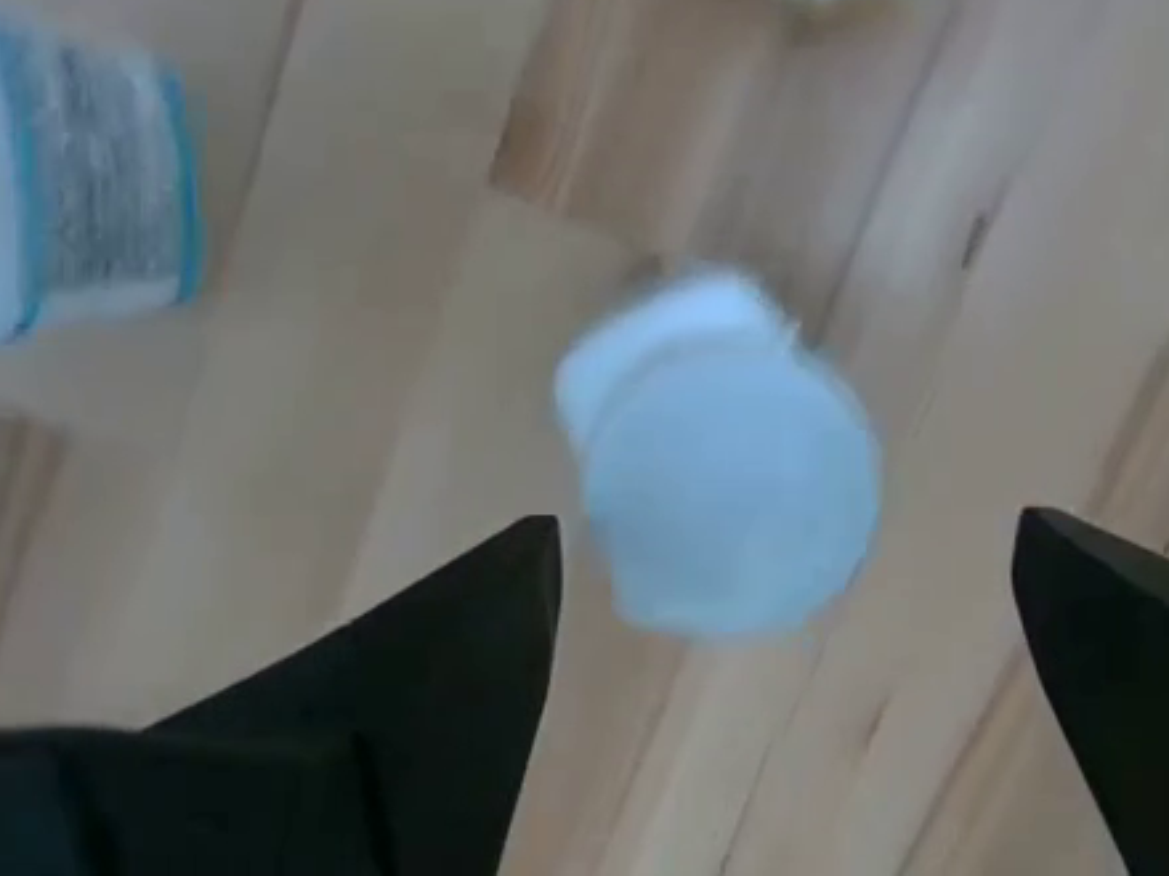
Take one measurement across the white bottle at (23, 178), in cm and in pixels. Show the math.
Real span ≈ 4.4 cm
Edges: (23, 30), (23, 333)
Span in pixels = 333 − 30 = 303 px
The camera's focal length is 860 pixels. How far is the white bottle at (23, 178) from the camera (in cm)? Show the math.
Depth = focal length × real span ÷ span in pixels = 860 × 4.4 ÷ 303 = 12.5 cm
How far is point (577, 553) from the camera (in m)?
0.200
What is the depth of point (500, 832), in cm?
8.6
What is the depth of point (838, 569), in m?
0.115
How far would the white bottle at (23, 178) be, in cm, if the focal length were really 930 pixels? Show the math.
Depth = focal length × real span ÷ span in pixels = 930 × 4.4 ÷ 303 = 13.5 cm
